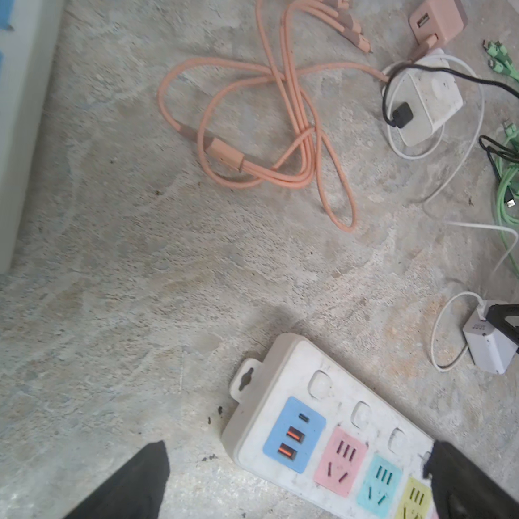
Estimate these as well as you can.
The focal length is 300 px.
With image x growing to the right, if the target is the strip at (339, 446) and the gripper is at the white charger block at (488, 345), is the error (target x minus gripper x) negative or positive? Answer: negative
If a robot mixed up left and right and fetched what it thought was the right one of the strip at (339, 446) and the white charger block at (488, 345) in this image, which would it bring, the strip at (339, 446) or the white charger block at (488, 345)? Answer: the strip
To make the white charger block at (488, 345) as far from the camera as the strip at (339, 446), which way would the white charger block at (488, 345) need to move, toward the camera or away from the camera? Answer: toward the camera
